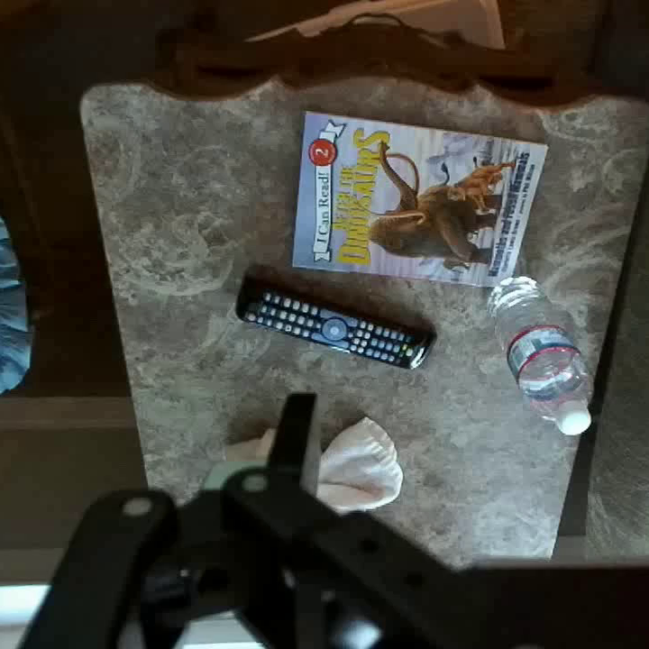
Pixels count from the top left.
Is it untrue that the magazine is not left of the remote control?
no

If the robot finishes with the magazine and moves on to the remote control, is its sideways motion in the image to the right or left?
left

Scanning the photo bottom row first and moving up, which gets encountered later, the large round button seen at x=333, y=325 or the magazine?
the magazine

